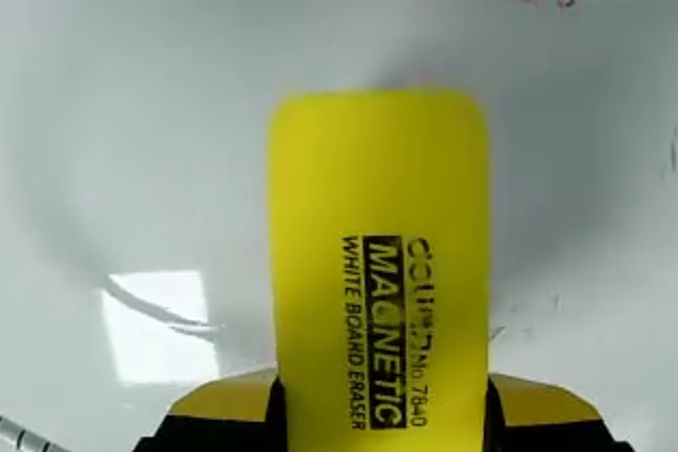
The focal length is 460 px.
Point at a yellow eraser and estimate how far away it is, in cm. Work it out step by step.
Position in the image: (376, 171)
Edge pixels: (275, 309), (486, 309)
Span in the image = 486 - 275 = 211 px
Actual span ≈ 4.3 cm
Distance = focal length * actual span / span in the image = 460 * 4.3 / 211 = 9.4 cm
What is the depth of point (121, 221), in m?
0.171
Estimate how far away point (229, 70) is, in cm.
17.7
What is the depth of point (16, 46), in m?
0.165
